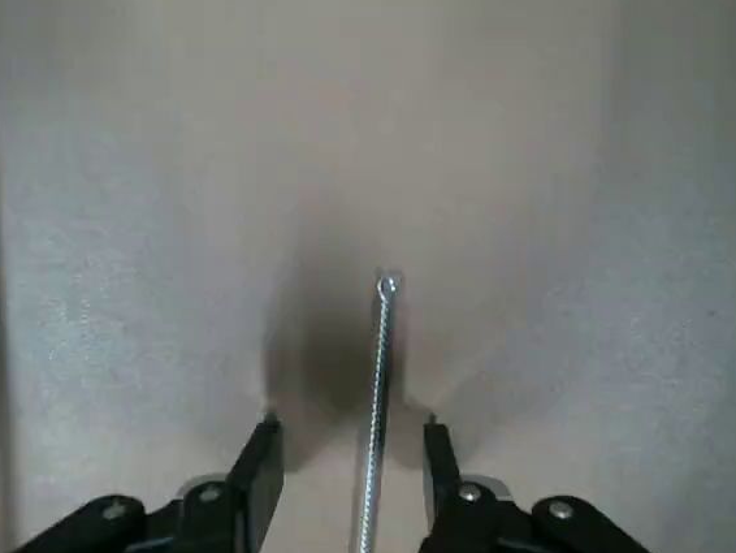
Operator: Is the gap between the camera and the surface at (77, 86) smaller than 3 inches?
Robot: no
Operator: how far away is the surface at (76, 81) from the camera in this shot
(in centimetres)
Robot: 13 centimetres
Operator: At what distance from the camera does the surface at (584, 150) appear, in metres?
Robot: 0.14 metres
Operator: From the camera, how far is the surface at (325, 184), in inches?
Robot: 6 inches
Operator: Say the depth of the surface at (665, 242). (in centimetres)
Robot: 14 centimetres
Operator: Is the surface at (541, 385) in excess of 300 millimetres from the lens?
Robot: no
